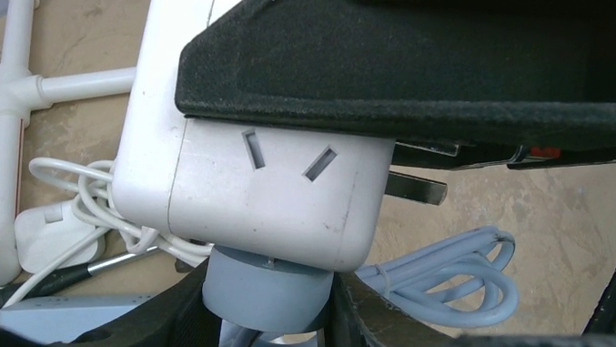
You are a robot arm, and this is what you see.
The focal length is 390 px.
Question: Should a planner that only sees the left half of the picture be able to grasp the white plug at 48,228?
Answer: yes

Question: Working rightmost-first in the camera view, which should be grasped before the other, the white DELIXI cube socket at 266,191 or the white plug at 48,228?
Answer: the white DELIXI cube socket

Question: Suppose the white plug at 48,228 and the white DELIXI cube socket at 266,191 were aligned directly in front of the lens, one behind the other. Which would be hidden, the white DELIXI cube socket at 266,191 or the white plug at 48,228?
Answer: the white plug

Question: If a lamp at the camera lit two equally pale objects, which would get less light, the white plug at 48,228 or the white DELIXI cube socket at 266,191?
Answer: the white plug

